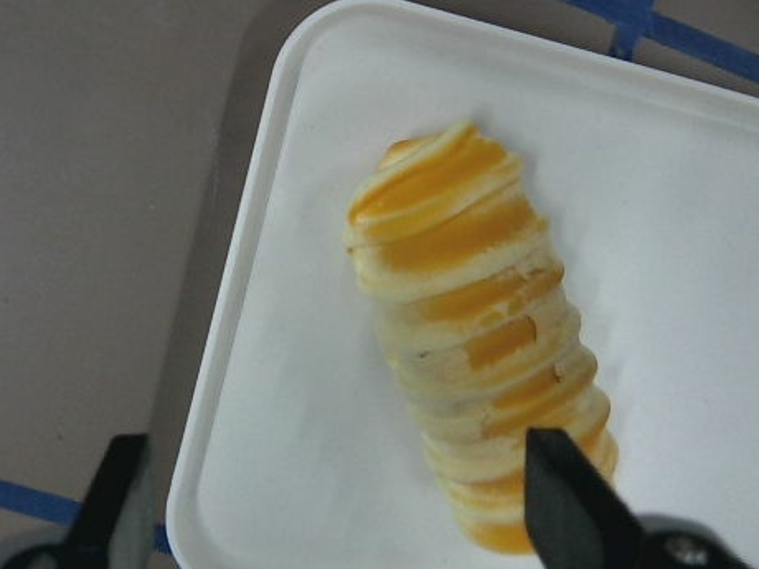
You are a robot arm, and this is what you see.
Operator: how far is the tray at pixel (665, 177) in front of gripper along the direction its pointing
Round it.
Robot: 13 cm or so.
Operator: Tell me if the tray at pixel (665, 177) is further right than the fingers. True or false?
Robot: true
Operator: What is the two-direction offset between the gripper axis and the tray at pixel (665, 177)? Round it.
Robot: You'd move 13 cm right and 5 cm up.
